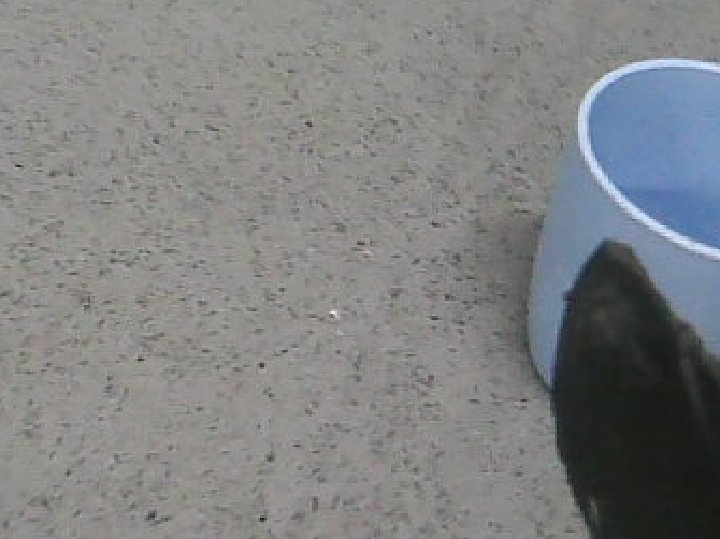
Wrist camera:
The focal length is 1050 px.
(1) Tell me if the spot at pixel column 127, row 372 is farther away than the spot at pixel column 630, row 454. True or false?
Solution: True
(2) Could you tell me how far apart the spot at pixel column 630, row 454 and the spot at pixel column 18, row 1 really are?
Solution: 43.0 cm
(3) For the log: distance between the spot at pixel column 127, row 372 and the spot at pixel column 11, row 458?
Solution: 4.6 cm
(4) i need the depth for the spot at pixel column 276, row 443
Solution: 34.8 cm
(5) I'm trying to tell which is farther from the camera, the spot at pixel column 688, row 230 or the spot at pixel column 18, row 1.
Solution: The spot at pixel column 18, row 1
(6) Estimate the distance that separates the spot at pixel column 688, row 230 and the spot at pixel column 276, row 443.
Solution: 15.4 cm
